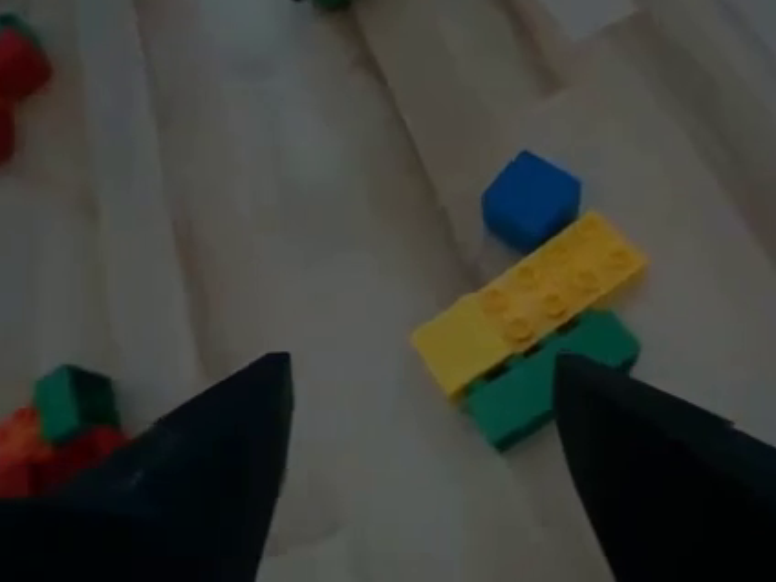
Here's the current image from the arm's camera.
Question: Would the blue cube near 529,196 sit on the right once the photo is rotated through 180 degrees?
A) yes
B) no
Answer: B

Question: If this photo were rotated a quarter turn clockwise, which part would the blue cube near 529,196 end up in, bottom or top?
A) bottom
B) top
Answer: A

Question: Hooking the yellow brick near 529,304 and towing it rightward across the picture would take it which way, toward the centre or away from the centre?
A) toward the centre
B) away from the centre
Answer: B

